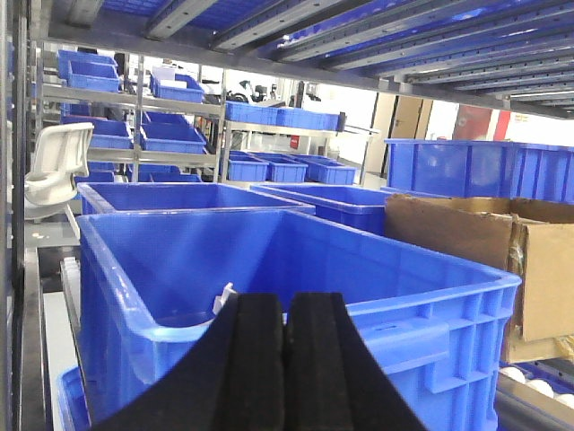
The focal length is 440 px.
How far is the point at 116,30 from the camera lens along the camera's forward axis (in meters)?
1.045

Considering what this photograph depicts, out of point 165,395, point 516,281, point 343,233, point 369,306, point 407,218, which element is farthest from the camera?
point 407,218

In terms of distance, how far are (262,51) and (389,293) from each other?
0.938 m

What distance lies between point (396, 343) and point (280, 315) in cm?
21.8

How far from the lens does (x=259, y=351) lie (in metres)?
0.094

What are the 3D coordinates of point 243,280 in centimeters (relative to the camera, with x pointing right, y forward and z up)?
(-5.1, 70.1, -13.1)

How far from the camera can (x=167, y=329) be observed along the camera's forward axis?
0.255 meters

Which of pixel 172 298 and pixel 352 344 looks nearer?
pixel 352 344

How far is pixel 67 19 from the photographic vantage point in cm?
97.4

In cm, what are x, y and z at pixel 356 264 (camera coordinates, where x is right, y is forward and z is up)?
(10.0, 55.2, -8.3)

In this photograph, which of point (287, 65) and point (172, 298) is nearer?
point (172, 298)

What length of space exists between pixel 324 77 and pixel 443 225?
2.595 feet

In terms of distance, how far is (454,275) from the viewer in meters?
0.432

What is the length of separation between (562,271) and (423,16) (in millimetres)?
493

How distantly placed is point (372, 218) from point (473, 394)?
19.04 inches

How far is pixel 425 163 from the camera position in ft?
4.146

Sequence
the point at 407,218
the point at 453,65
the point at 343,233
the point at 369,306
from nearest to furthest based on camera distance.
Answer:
1. the point at 369,306
2. the point at 343,233
3. the point at 407,218
4. the point at 453,65

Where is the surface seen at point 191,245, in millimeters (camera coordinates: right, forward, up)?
(-125, 655, -71)

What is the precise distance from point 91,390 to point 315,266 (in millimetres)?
315

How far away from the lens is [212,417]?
0.238 ft

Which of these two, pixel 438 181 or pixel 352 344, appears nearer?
pixel 352 344

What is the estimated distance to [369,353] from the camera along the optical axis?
9.6 cm

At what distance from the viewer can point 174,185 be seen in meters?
1.042
